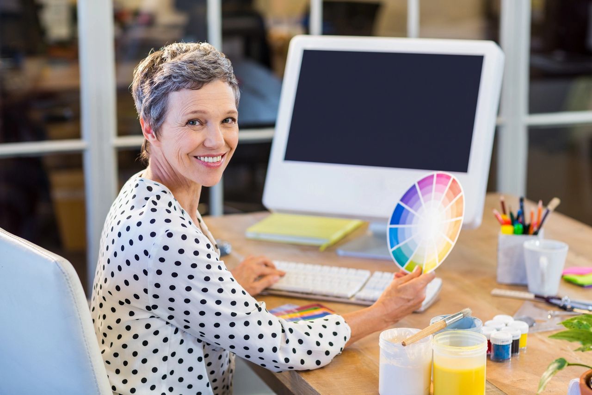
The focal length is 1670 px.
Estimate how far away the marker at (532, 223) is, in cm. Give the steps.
Edge pixels: (532, 209), (530, 234)
True span across the view: about 4.7 cm
Apparent span = sqrt((532 - 530)^2 + (234 - 209)^2) = 25 px
Distance from the camera = focal length * true span / apparent span = 1670 * 4.7 / 25 = 314.0 cm
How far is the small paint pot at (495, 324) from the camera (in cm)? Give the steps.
Edge pixels: (485, 321), (505, 326)
True span across the view: about 3.4 cm
Apparent span = sqrt((505 - 485)^2 + (326 - 321)^2) = 21 px
Distance from the camera = focal length * true span / apparent span = 1670 * 3.4 / 21 = 270.4 cm
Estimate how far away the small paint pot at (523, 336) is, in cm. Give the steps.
Edge pixels: (511, 321), (526, 348)
True span across the view: about 5.2 cm
Apparent span = sqrt((526 - 511)^2 + (348 - 321)^2) = 31 px
Distance from the camera = focal length * true span / apparent span = 1670 * 5.2 / 31 = 280.1 cm
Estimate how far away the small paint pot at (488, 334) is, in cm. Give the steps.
Edge pixels: (495, 328), (486, 354)
True span across the view: about 4.6 cm
Apparent span = sqrt((495 - 486)^2 + (354 - 328)^2) = 28 px
Distance from the camera = focal length * true span / apparent span = 1670 * 4.6 / 28 = 274.4 cm
